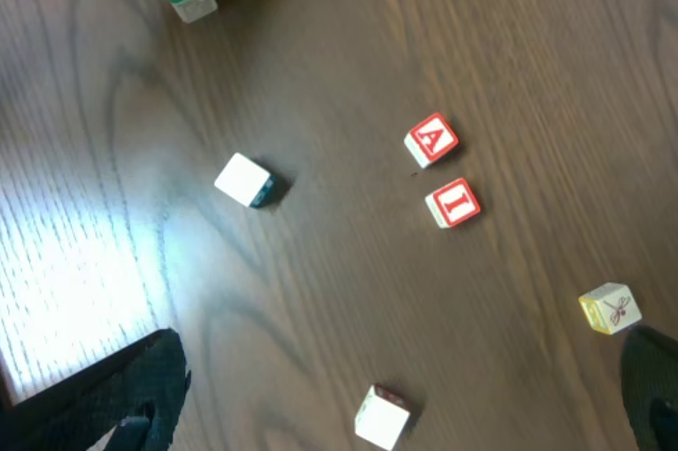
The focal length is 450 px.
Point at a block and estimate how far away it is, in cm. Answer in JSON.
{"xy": [610, 307], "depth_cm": 35.5}
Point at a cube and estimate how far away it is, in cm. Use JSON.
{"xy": [382, 415], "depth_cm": 32.7}
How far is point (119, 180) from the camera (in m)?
0.352
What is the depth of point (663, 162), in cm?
40.8
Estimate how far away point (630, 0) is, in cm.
42.2
